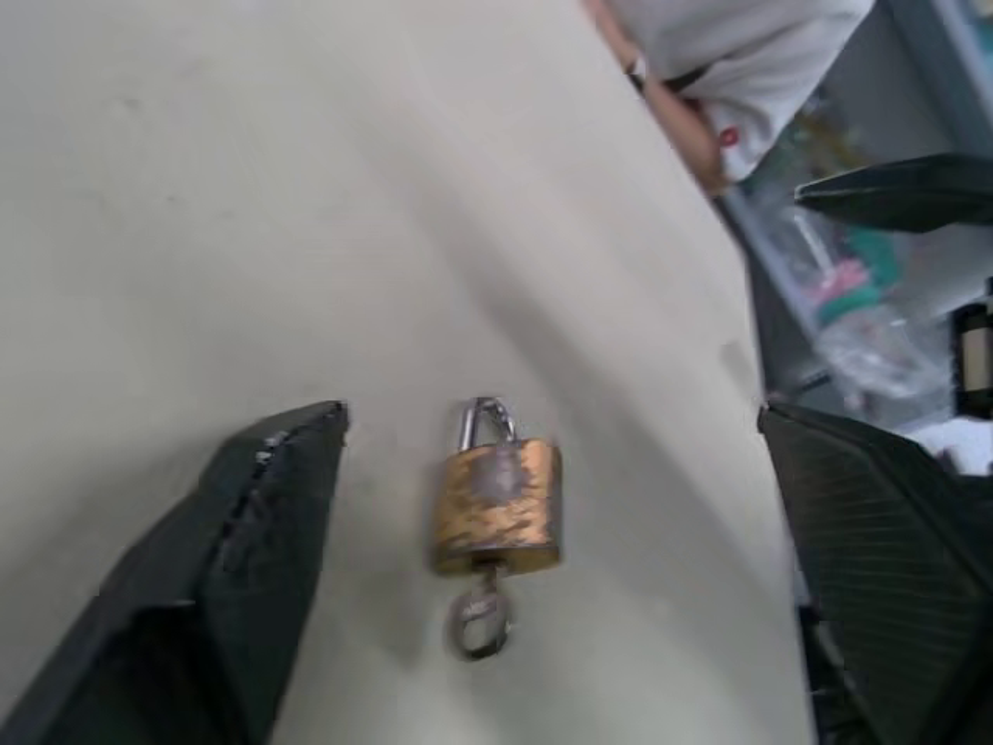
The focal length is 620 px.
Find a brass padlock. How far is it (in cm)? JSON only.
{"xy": [498, 516], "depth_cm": 10.6}
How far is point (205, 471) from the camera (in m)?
0.07
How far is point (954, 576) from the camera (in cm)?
6.0
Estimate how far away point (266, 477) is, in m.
0.07
